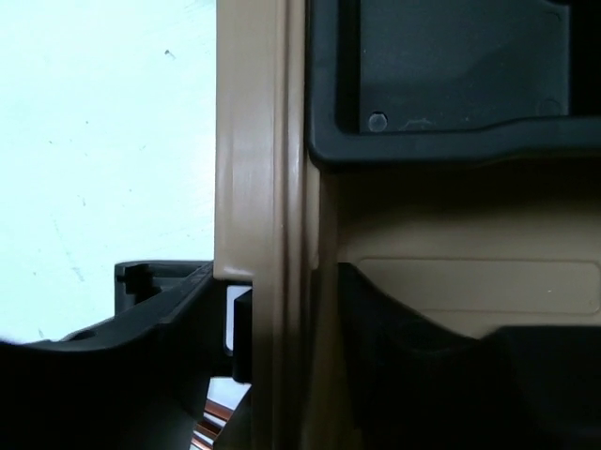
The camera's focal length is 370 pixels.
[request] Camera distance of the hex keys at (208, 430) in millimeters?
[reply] ~287 millimeters
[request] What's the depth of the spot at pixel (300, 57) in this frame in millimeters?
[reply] ~109 millimeters
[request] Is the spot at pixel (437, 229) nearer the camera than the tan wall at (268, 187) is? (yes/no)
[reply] No
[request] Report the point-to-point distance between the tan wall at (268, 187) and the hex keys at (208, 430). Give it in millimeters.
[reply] ~254 millimeters
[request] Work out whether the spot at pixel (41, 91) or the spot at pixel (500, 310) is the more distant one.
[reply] The spot at pixel (41, 91)
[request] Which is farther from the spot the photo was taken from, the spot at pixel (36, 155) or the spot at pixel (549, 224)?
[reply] The spot at pixel (36, 155)
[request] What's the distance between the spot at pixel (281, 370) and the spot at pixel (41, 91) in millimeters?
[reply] ~327 millimeters
